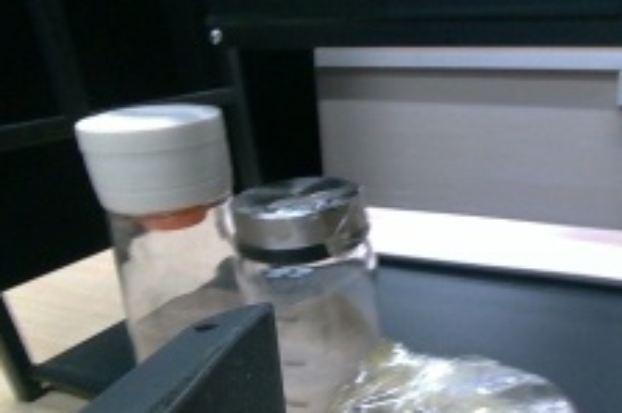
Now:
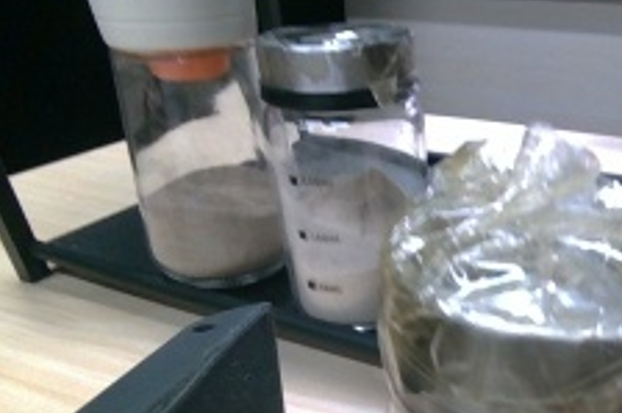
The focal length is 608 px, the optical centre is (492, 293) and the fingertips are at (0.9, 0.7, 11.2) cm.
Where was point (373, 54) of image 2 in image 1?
[328, 216]
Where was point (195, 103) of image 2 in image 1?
[179, 246]
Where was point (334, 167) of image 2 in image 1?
[300, 297]
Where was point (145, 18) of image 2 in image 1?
[137, 188]
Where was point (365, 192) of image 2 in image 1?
[327, 314]
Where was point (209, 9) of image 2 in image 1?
[191, 177]
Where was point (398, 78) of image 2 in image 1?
[350, 232]
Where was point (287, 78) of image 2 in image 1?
[257, 239]
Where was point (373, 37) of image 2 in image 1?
[328, 201]
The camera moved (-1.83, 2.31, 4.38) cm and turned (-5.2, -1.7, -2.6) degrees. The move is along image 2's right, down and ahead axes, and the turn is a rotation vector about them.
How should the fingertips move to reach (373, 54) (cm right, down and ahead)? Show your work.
In image 1: (328, 216)
Lens distortion: small
Without the rotation = (328, 216) rotated by (5.2, 1.7, 2.6) degrees = (350, 153)
Disparity in y = 153 − 54 = 99 px
Pixels from centre = 153 − 293 = -140 px
Depth = (focal length × move down − pixels from centre × move ahead) / disparity = (608 × 2.31 − (-140) × 4.38) / 99 = (1404.48 − (-613.2)) / 99 = 2017.68 / 99 = 20.4 cm
Right of the camera = (x − centre x) × depth / focal length = (373 − 492) × 20.4 / 608 = -4.0 cm
Down from the camera = (y − centre y) × depth / focal length = (54 − 293) × 20.4 / 608 = -8.0 cm
From the fingertips = (right, down, depth) − fingertips = (-4.0, -8.0, 20.4) − (0.9, 0.7, 11.2) = (-4.9, -8.7, 9.2) cm
Between the fingers? no
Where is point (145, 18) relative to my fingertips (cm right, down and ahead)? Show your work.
In image 1: (137, 188)
Lens distortion: small
Without the rotation = (137, 188) rotated by (5.2, 1.7, 2.6) degrees = (160, 117)
Disparity in y = 117 − 18 = 99 px
Pixels from centre = 117 − 293 = -176 px
Depth = (focal length × move down − pixels from centre × move ahead) / disparity = (608 × 2.31 − (-176) × 4.38) / 99 = (1404.48 − (-770.88)) / 99 = 2175.36 / 99 = 22.0 cm
Right of the camera ≈ -12.7 cm
Down from the camera ≈ -10.1 cm
From the fingertips = (right, down, depth) − fingertips = (-12.7, -10.1, 22.0) − (0.9, 0.7, 11.2) = (-13.6, -10.8, 10.8) cm
Between the fingers? no
